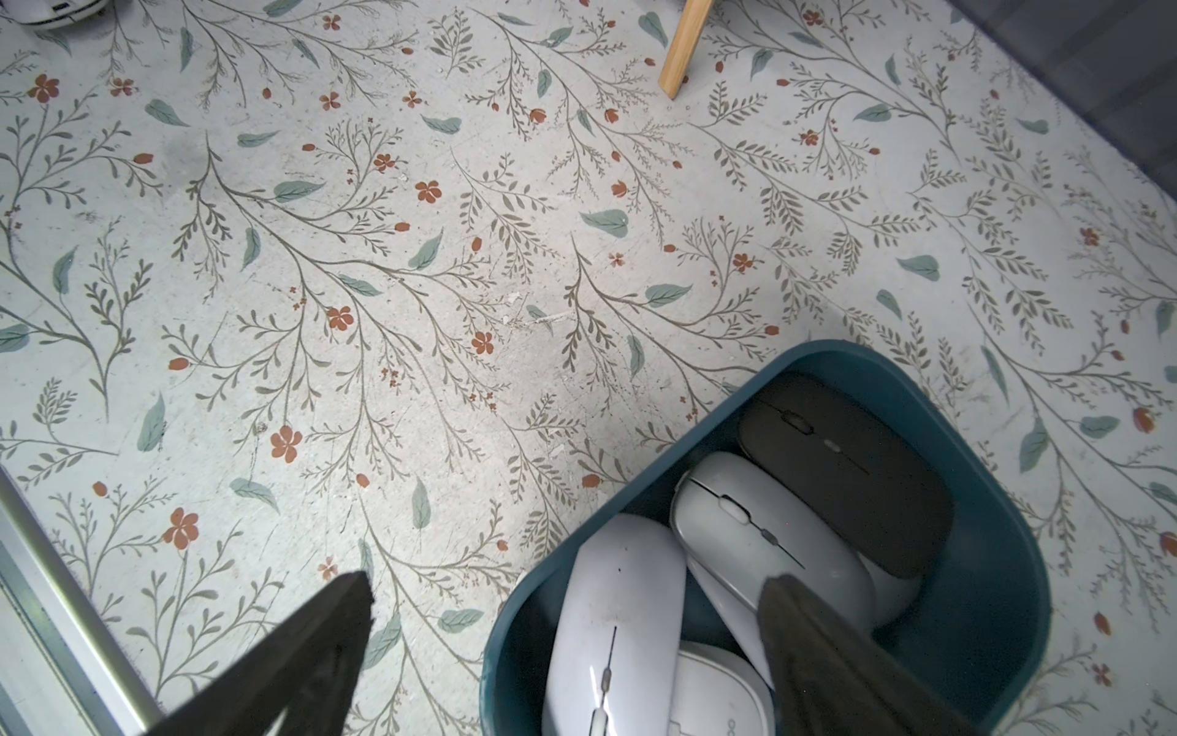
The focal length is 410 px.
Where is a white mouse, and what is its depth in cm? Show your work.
Location: (615, 652)
Endpoints: (559, 621), (679, 637)
Size in pixels = √((679 - 559)² + (637 - 621)²) = 121 px
Actual size ≈ 5.7 cm
Distance from the camera = focal length · actual size / size in pixels = 410 · 5.7 / 121 = 19.3 cm
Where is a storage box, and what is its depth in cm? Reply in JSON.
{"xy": [966, 640], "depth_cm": 19.8}
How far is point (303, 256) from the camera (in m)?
0.261
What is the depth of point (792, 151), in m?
0.304
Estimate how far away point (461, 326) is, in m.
0.258
